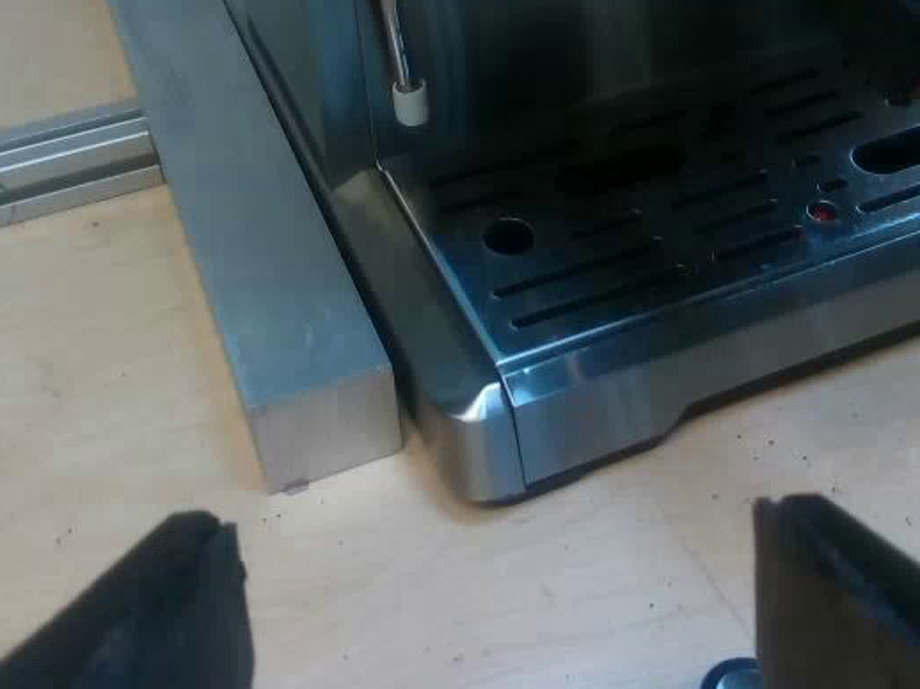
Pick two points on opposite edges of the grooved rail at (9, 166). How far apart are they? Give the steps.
True size ≈ 4.2 cm
Edges: (0, 131), (24, 220)
Size in pixels = √((24 - 0)² + (220 - 131)²) = 92 px
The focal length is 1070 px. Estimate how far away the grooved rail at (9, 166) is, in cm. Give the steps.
Depth = focal length · true size / size in pixels = 1070 · 4.2 / 92 = 48.8 cm
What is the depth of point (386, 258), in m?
0.396
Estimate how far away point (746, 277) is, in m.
0.379
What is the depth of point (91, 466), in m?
0.402
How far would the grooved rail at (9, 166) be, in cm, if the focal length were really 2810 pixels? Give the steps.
Depth = focal length · true size / size in pixels = 2810 · 4.2 / 92 = 128.3 cm
